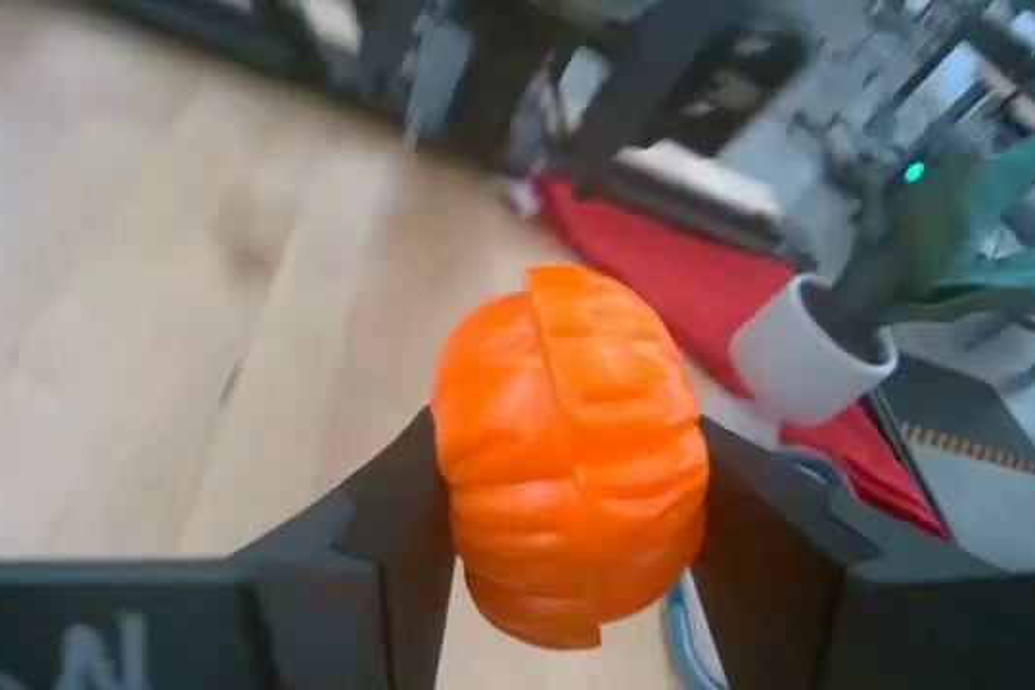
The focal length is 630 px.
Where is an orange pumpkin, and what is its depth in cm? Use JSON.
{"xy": [572, 447], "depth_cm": 7.9}
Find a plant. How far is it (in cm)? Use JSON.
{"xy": [917, 276], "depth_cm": 40.7}
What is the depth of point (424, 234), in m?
0.447
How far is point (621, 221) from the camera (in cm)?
55.2
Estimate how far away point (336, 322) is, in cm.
36.5
